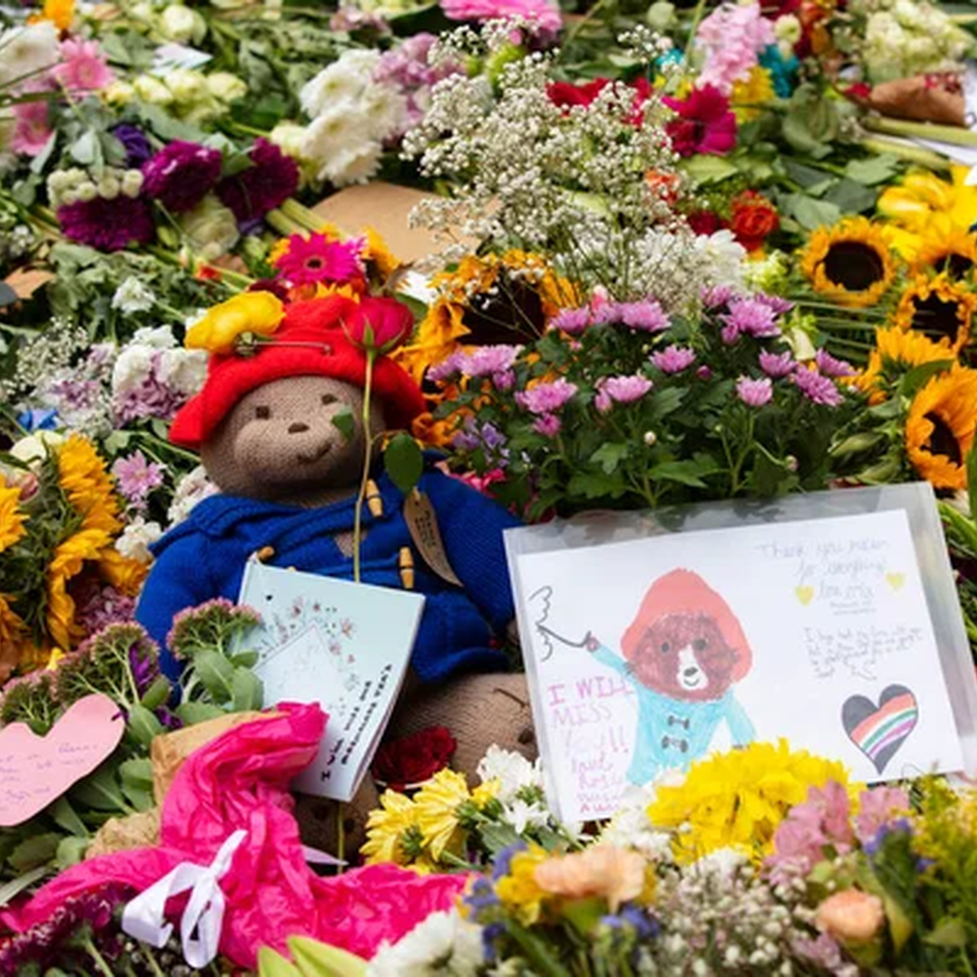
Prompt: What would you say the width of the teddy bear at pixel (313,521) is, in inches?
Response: 9.3 in

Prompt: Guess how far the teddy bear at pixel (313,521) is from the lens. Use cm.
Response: 162.8 cm

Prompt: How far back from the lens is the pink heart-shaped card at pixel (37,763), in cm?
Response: 144.7 cm

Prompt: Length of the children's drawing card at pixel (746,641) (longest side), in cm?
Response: 28.2 cm

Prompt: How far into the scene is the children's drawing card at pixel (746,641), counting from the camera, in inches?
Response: 60.1 in

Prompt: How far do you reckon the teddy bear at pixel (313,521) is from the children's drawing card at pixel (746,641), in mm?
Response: 319 mm

